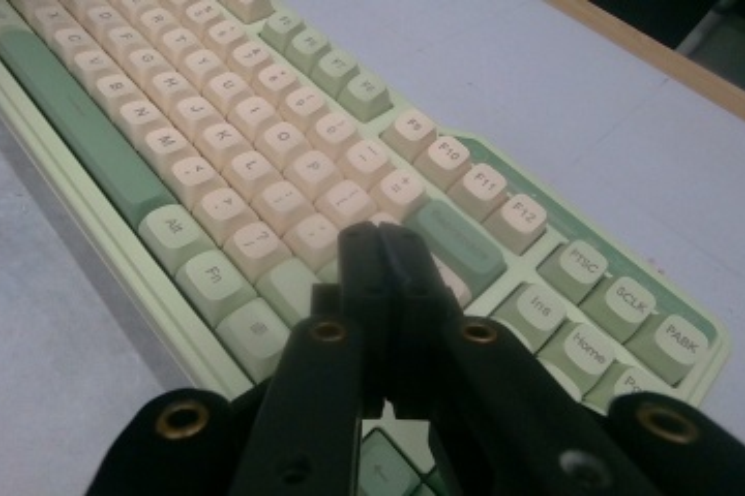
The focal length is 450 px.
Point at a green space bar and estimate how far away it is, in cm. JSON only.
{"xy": [118, 170], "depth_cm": 16.1}
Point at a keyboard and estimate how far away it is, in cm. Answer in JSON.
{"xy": [218, 139], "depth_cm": 17.4}
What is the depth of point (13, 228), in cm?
17.2
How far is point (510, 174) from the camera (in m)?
0.189
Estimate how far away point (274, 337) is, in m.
0.134
